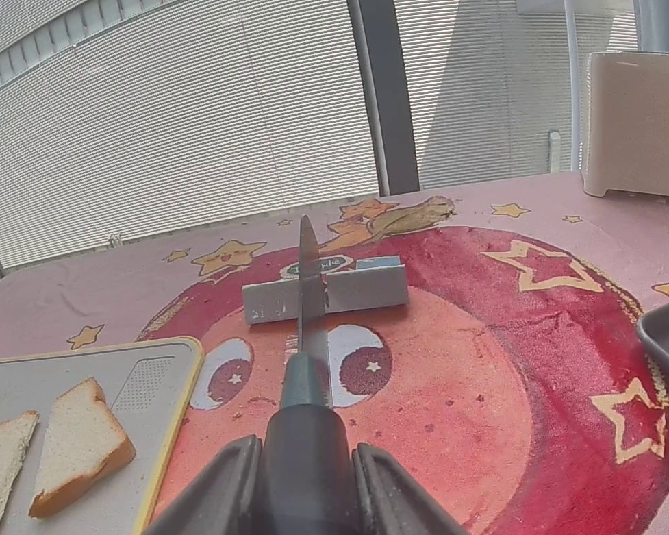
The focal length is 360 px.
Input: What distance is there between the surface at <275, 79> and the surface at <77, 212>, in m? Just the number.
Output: 0.686
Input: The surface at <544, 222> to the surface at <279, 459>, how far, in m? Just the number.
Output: 0.335
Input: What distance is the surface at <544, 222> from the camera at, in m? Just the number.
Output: 0.318
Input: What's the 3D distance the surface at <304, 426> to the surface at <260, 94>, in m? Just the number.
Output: 0.808
